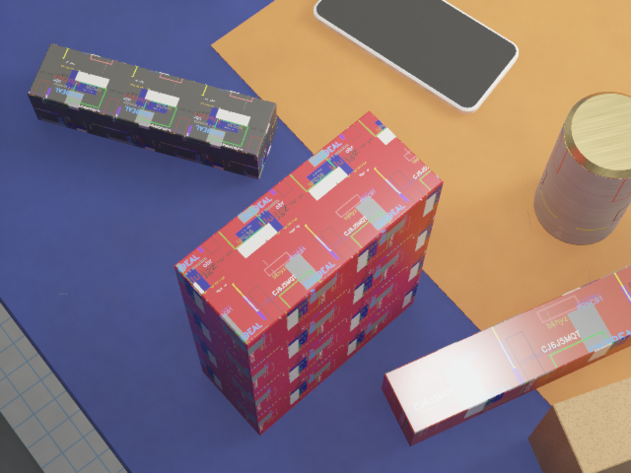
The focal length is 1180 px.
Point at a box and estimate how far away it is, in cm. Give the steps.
Location: (154, 110)
Edges: (35, 78), (272, 142)
Size in the image = √((272 - 35)² + (142 - 78)²) = 245 px
True size ≈ 18.6 cm
Distance from the camera = focal length × true size / size in the image = 1180 × 18.6 / 245 = 89.6 cm
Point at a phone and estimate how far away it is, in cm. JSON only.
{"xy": [425, 45], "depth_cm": 94.7}
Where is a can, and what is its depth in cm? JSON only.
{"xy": [588, 171], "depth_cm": 78.4}
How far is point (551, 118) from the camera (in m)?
0.93
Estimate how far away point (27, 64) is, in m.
0.95
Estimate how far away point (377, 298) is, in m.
0.78
